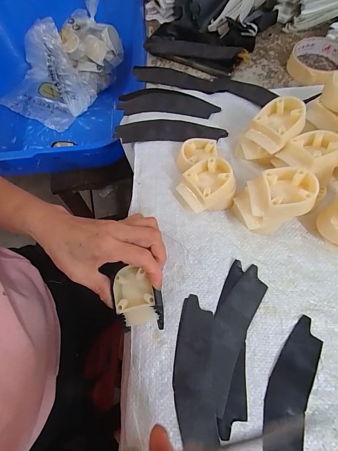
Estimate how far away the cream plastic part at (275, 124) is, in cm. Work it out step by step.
Edges: (238, 155), (303, 102)
Real size ~ 10.3 cm
Size in pixels = sqrt((303 - 238)**2 + (155 - 102)**2) = 84 px
Focal length ~ 260 px
Depth = focal length * real size / size in pixels = 260 * 10.3 / 84 = 31.9 cm
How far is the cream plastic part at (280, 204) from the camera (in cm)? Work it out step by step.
Edges: (238, 218), (314, 175)
Real size ~ 9.5 cm
Size in pixels = sqrt((314 - 238)**2 + (218 - 175)**2) = 87 px
Depth = focal length * real size / size in pixels = 260 * 9.5 / 87 = 28.4 cm
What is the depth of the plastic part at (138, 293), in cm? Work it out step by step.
Edges: (132, 266), (132, 326)
Real size ~ 6.3 cm
Size in pixels = 326 - 266 = 60 px
Depth = focal length * real size / size in pixels = 260 * 6.3 / 60 = 27.3 cm
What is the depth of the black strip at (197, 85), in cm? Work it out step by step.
Edges: (133, 68), (272, 98)
Real size ~ 22.2 cm
Size in pixels = sqrt((272 - 133)**2 + (98 - 68)**2) = 142 px
Depth = focal length * real size / size in pixels = 260 * 22.2 / 142 = 40.6 cm
